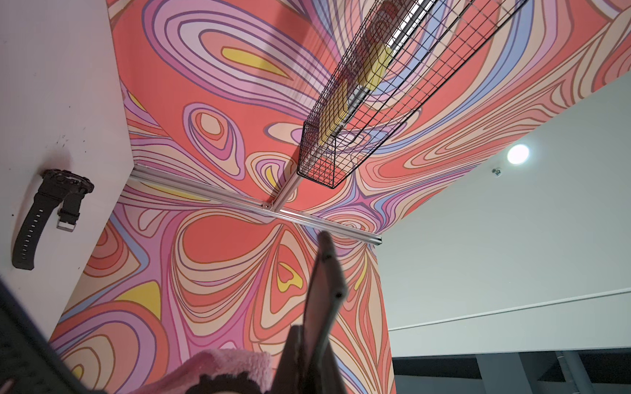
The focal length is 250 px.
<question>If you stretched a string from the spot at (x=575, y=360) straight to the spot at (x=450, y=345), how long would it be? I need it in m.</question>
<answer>0.6 m.</answer>
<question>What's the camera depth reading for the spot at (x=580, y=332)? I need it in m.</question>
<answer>1.3 m.</answer>
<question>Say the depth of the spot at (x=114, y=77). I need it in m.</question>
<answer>0.5 m.</answer>
